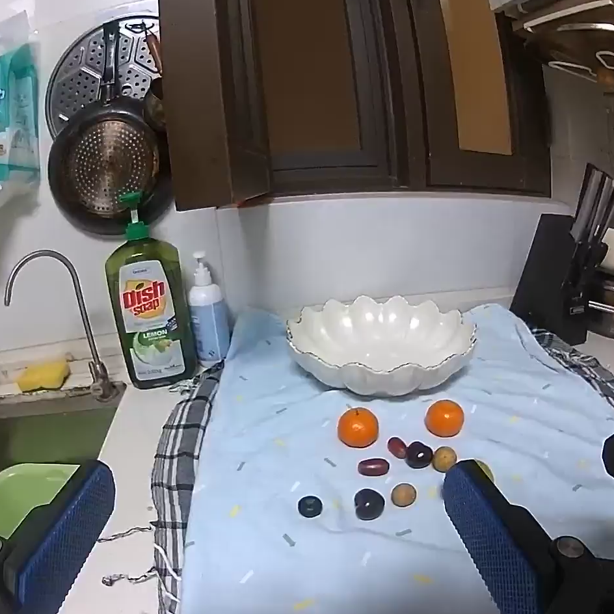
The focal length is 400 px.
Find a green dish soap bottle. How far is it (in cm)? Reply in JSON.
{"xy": [144, 271], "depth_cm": 53.0}
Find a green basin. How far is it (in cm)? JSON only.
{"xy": [17, 489], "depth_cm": 58.7}
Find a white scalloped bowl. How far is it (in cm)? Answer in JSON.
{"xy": [372, 348], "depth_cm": 64.9}
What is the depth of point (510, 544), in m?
0.07
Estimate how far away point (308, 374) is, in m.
0.59
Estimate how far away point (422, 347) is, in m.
0.62
